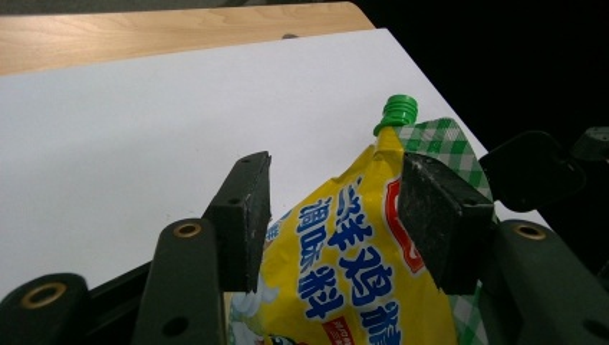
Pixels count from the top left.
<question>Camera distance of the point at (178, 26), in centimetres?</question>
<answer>37.7 centimetres from the camera.</answer>
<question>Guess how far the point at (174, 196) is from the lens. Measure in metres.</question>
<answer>It's 0.257 metres away.</answer>
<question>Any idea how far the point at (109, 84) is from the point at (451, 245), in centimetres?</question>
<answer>Straight line: 30.6 centimetres.</answer>
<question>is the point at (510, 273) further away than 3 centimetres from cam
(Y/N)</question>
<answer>Y</answer>
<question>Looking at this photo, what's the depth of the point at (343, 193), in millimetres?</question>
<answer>Depth: 153 millimetres.</answer>
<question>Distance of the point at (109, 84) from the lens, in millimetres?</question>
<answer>276 millimetres or so.</answer>
